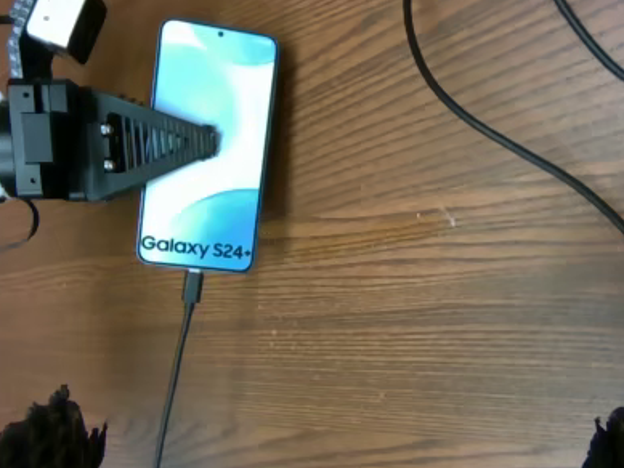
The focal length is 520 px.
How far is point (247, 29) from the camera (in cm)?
38.0
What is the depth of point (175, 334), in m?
0.465
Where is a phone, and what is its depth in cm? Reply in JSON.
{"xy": [217, 66], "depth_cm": 33.8}
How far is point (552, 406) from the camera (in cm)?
31.1
